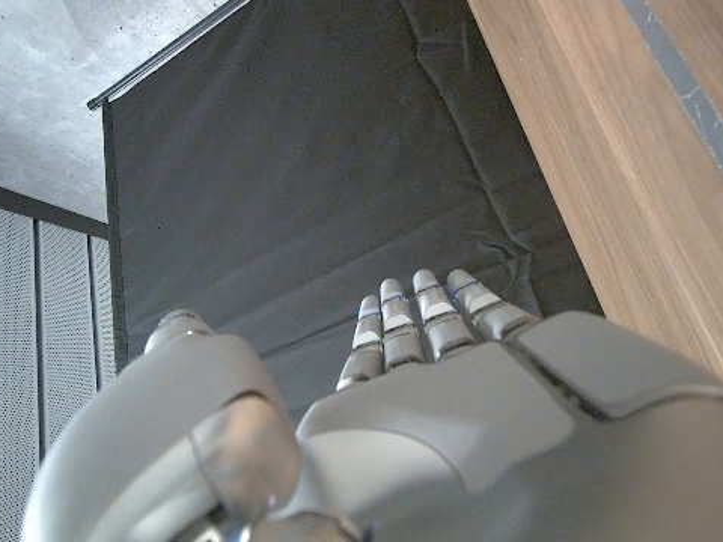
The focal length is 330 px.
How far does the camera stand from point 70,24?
82.5 centimetres

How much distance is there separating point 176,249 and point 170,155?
0.720 ft

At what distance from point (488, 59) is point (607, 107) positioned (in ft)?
1.051

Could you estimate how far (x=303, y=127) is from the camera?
0.674 meters

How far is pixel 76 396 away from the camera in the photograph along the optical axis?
4.024 feet

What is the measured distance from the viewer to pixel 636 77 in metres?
0.281

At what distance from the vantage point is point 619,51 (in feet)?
0.951

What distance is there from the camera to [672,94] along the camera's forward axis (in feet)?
0.827

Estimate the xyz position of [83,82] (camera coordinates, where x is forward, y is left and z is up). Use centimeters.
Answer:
(95.4, 79.3, 49.4)

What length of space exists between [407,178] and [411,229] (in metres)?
0.086

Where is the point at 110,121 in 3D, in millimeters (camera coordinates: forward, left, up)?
(875, 657, 360)

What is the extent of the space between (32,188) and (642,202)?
5.776ft

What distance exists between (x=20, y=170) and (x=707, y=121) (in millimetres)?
1699

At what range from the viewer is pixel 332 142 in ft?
2.114

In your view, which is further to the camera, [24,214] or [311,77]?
[24,214]

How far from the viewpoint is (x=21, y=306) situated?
1151mm

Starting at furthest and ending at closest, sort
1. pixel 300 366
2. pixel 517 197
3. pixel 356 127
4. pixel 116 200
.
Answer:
pixel 116 200 → pixel 356 127 → pixel 300 366 → pixel 517 197

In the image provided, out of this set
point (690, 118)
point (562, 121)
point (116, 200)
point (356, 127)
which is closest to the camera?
point (690, 118)

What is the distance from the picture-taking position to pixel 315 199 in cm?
62.7

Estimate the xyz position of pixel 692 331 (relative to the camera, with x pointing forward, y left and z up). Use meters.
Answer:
(0.306, -0.297, -0.051)

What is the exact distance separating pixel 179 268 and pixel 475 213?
584 mm

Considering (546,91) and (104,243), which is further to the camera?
(104,243)

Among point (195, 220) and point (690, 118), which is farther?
point (195, 220)
